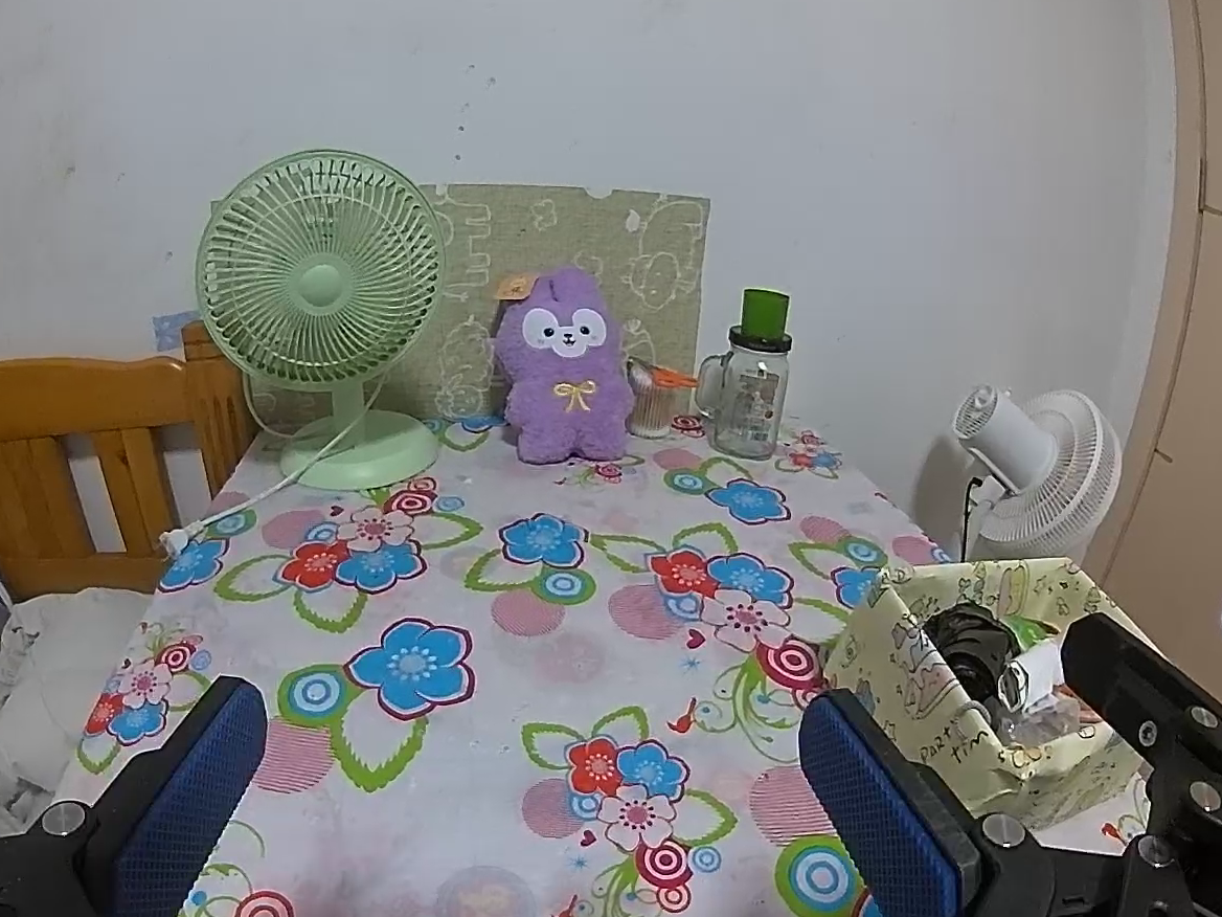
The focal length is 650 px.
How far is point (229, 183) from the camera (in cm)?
62.4
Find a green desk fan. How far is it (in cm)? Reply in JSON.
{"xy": [321, 251], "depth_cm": 47.5}
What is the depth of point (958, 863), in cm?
5.8
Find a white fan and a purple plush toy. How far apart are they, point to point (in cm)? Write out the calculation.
White fan: pixel (1054, 450), depth ≈ 70.4 cm
Purple plush toy: pixel (560, 351), depth ≈ 66.5 cm
Offset across the image ≈ 73.3 cm
Depth offset = 70.4 - 66.5 = 3.9 cm
Distance = √(offset across the image² + depth offset²) = √(73.3² + 3.9²) = 73.4 cm
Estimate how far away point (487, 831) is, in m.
0.30
